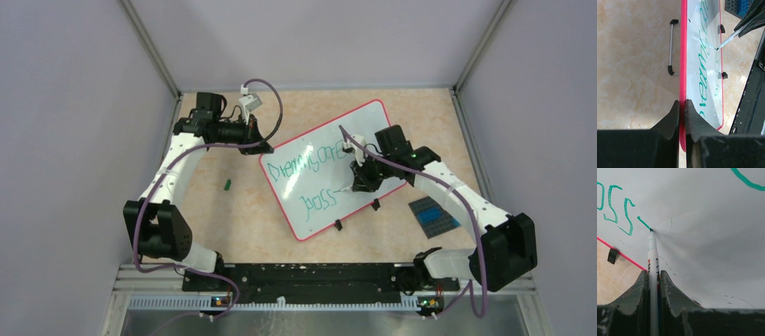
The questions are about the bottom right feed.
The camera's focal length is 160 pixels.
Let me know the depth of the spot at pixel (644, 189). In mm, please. 146mm
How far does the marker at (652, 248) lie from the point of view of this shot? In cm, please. 15.5cm
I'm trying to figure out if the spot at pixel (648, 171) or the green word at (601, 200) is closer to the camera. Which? The spot at pixel (648, 171)
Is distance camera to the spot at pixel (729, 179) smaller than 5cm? No
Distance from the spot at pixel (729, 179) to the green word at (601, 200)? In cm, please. 14.3cm
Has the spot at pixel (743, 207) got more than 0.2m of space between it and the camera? No
